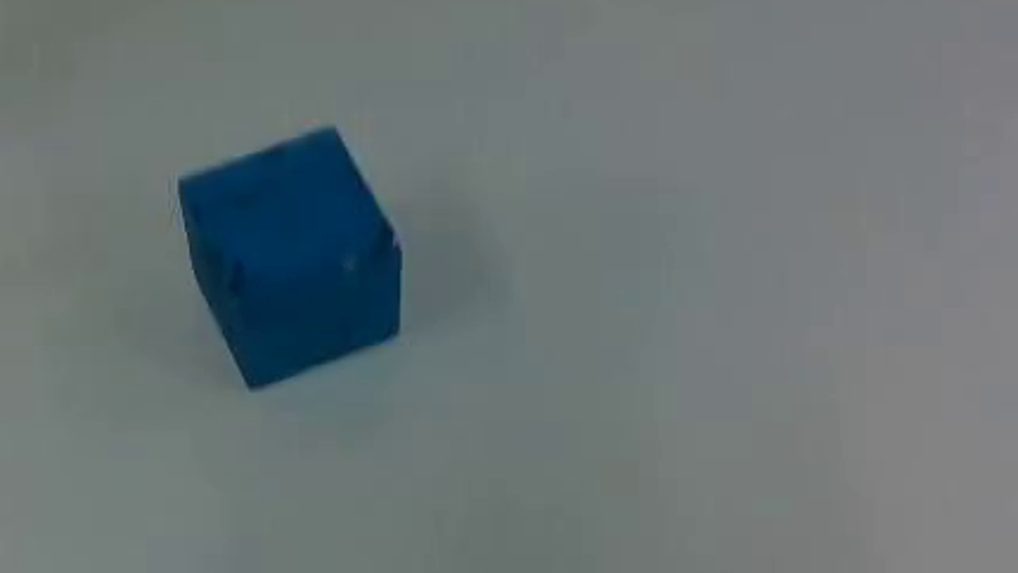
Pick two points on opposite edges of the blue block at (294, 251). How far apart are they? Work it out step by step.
Physical span ≈ 6.5 cm
Edge pixels: (256, 151), (335, 359)
Apparent span = √((335 − 256)² + (359 − 151)²) = 222 px
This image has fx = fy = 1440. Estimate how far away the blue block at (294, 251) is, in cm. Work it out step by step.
Distance from the camera = focal length × physical span / apparent span = 1440 × 6.5 / 222 = 42.2 cm
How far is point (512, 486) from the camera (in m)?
0.418
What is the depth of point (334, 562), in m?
0.409
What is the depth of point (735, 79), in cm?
48.7
